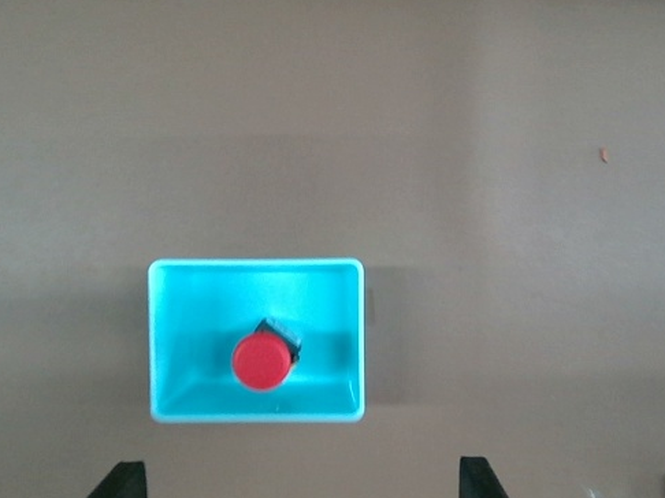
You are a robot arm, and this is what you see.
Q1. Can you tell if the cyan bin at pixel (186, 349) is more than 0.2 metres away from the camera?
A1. yes

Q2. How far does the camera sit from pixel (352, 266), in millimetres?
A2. approximately 362 millimetres

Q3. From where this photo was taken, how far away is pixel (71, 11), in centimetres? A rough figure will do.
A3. approximately 43 centimetres

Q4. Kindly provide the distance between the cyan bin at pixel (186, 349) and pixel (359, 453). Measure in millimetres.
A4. approximately 161 millimetres

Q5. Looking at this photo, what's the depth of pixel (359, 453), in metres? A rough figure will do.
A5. approximately 0.42 metres

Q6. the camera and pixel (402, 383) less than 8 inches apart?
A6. no

